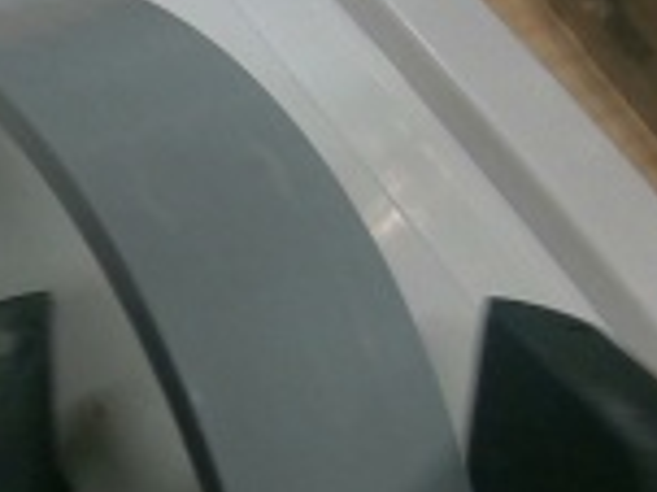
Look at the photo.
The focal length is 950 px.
So how far is the spot at pixel 650,302 from the spot at pixel 324,237 in cm? A rough figure will do. -> 8
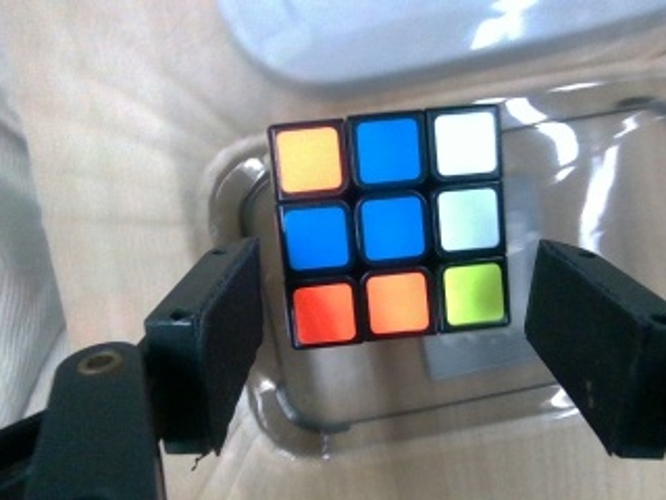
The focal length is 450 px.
So how far is the white lid located at 411,36 from the wooden table located at 119,126 in cm? A rough figure will do. -> 11
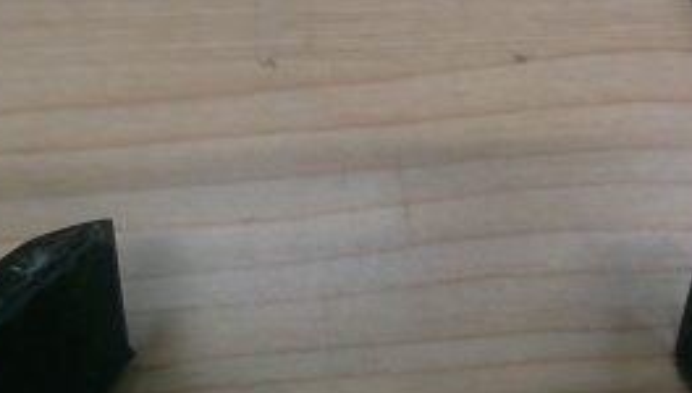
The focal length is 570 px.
So how far is the spot at pixel 418,339 from the spot at pixel 108,302 in cm? A rough figure will do. -> 5
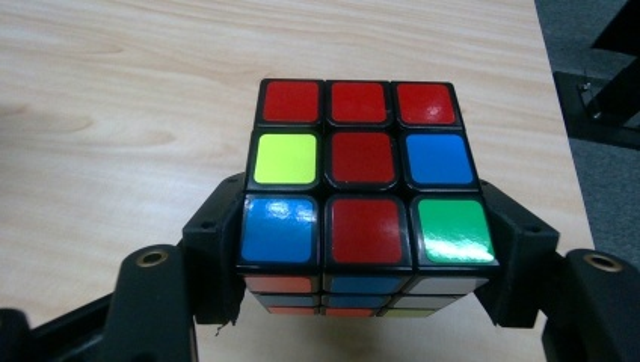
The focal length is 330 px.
So how far is the colour puzzle cube located at 363,187 from the spot at pixel 70,306 in cm? A rough figure will do. -> 14
